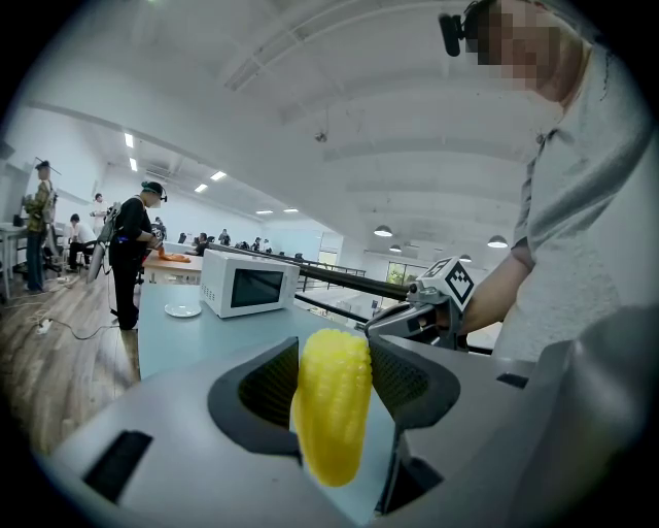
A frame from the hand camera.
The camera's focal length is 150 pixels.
I'd like the distance from the camera to pixel x=324, y=196. Use feet. Return JSON.

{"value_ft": 13.9}

Camera-to-pixel x=275, y=141 range, in feet? Return JSON.

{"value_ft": 8.1}

Say the depth of pixel x=413, y=318. Use feet. Return JSON.

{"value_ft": 0.6}

For this image, determine the depth of pixel x=409, y=153. Use feet. Return JSON.

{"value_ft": 9.0}

What's the distance to pixel x=409, y=131 from the camera position, in feet? Return JSON.

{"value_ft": 7.2}

